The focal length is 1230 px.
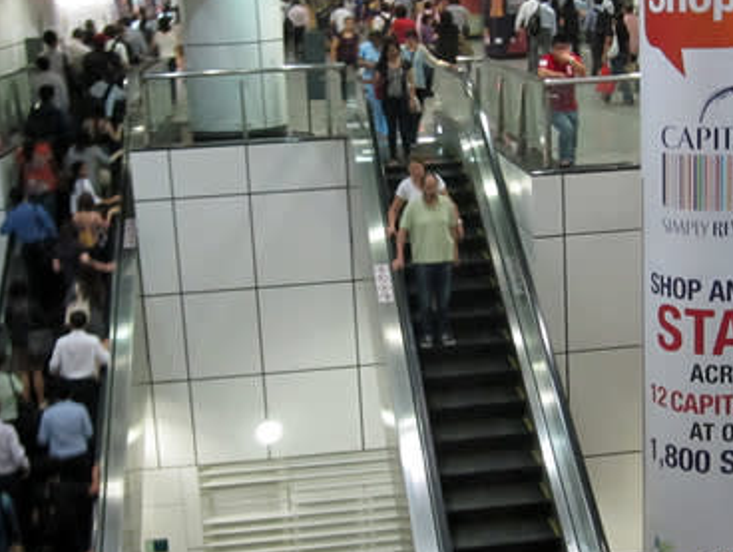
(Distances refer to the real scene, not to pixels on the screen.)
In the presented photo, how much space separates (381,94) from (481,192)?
5.81 feet

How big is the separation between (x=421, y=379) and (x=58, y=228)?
17.0ft

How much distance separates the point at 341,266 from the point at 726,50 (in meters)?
7.12

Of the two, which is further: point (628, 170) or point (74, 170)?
point (74, 170)

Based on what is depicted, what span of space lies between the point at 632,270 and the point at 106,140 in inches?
281

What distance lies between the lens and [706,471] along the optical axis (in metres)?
7.67

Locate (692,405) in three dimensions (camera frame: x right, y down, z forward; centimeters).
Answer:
(204, 81, 760)

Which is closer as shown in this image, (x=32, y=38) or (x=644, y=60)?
(x=644, y=60)

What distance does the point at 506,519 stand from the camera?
9.85 meters

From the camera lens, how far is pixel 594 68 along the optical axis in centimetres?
2256

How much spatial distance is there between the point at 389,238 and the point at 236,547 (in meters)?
4.77

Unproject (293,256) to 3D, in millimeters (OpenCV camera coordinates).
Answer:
(-790, -219, 13472)

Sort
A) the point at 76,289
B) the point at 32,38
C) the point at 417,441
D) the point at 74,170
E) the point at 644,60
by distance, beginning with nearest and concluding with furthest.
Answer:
the point at 644,60, the point at 417,441, the point at 76,289, the point at 74,170, the point at 32,38

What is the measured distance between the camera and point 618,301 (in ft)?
35.3

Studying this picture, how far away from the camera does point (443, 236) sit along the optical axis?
1051 centimetres

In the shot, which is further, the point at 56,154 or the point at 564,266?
the point at 56,154

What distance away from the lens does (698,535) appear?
25.6 ft

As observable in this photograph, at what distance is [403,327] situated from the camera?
10748 mm

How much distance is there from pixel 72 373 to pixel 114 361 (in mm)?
944

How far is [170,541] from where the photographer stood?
14131mm

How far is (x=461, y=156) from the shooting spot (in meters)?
13.0

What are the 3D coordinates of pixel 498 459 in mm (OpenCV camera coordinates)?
(1101, 1522, 10161)

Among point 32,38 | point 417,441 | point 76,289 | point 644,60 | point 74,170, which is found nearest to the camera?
point 644,60
